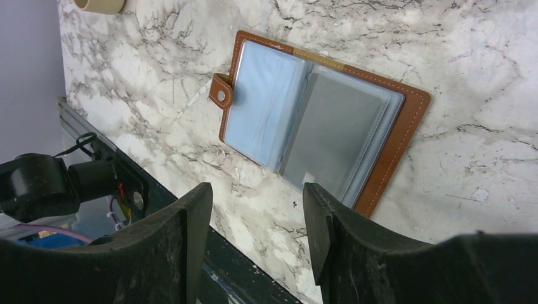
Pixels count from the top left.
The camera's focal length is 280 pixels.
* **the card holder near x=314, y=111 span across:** 96 millimetres.
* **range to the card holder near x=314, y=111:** 194 millimetres.
